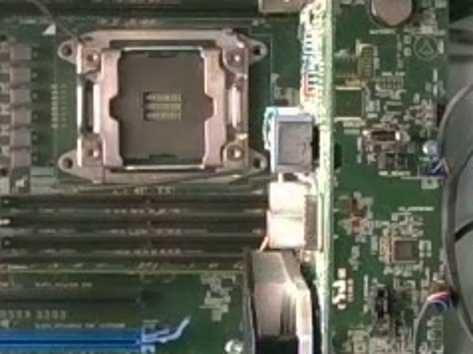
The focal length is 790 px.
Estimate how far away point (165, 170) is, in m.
0.39
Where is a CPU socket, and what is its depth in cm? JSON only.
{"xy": [161, 110], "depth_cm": 38.7}
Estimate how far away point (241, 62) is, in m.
0.39
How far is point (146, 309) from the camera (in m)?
0.39
